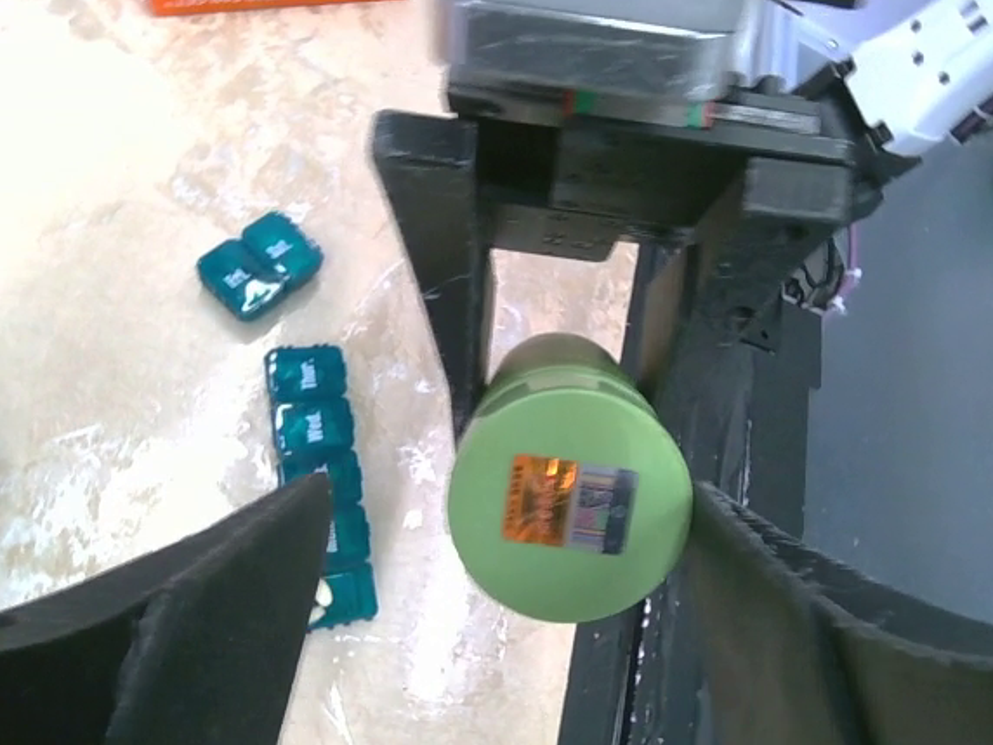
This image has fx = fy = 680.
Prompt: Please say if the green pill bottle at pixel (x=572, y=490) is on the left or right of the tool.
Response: Going by the photo, right.

